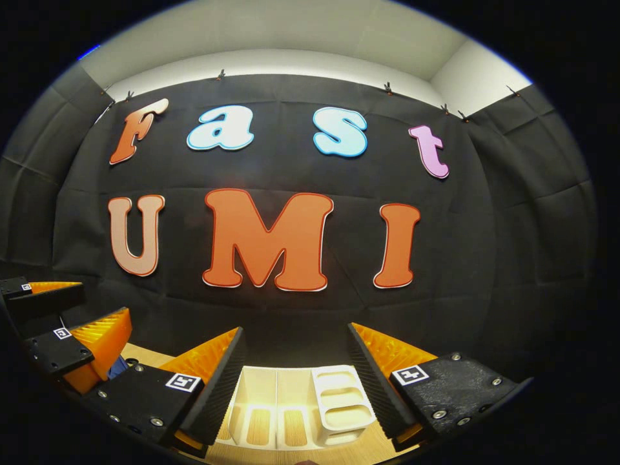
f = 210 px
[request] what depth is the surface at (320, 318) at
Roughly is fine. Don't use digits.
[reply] fifty-eight centimetres
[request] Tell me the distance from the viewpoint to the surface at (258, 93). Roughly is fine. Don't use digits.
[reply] fifty-nine centimetres
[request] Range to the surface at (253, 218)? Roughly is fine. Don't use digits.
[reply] fifty-three centimetres
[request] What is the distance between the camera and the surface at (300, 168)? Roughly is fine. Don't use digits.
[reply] fifty-eight centimetres
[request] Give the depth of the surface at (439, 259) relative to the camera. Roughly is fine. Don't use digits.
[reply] sixty-six centimetres
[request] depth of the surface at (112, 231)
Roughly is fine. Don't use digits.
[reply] forty-seven centimetres
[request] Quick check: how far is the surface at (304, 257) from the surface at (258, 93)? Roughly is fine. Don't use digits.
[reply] sixty-eight centimetres
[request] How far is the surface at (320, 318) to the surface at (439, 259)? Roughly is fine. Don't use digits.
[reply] forty-nine centimetres
